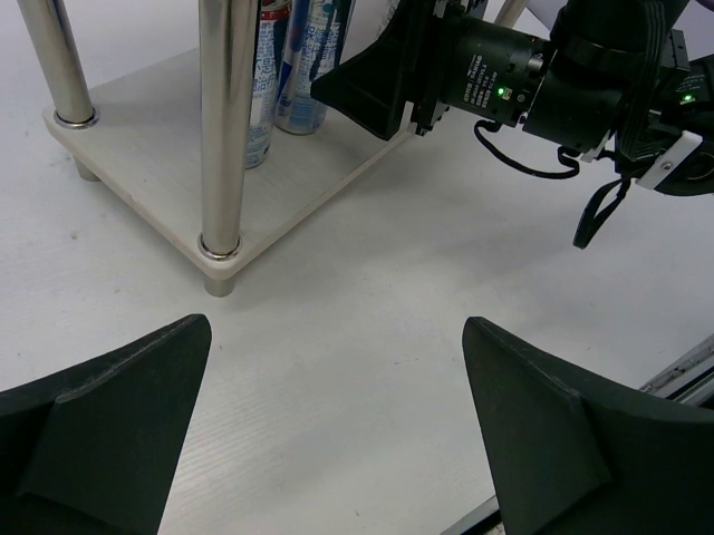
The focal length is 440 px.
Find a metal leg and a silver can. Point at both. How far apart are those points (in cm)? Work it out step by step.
Metal leg: at (65, 84), depth ≈ 27.9 cm
Silver can: at (269, 19), depth ≈ 25.2 cm
Offset in the image plane ≈ 14.0 cm
Depth offset = 27.9 − 25.2 = 2.7 cm
Straight-line distance = √(offset in the image plane² + depth offset²) = √(14.0² + 2.7²) = 14.3 cm
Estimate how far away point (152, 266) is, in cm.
35.1
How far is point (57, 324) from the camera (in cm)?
31.0
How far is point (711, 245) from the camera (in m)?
0.577
